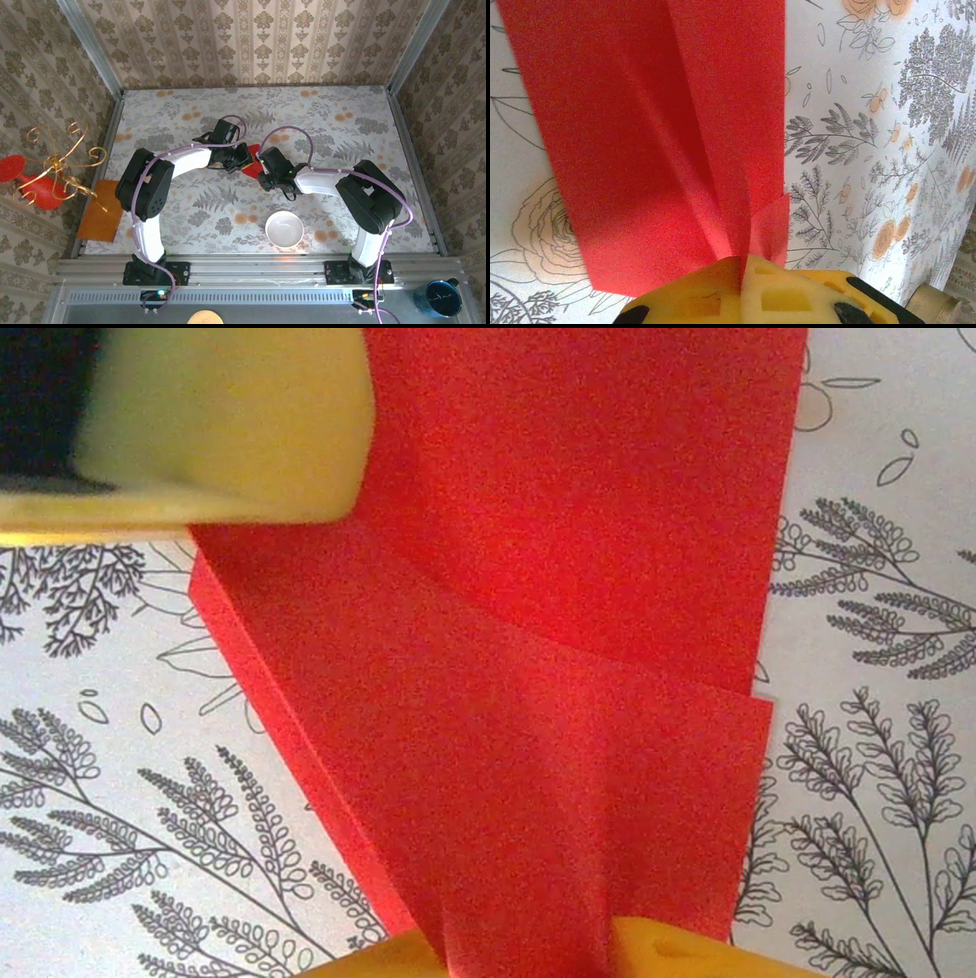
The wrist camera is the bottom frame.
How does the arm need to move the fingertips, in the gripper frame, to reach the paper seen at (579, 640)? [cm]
right by 0.6; up by 3.7; forward by 2.9
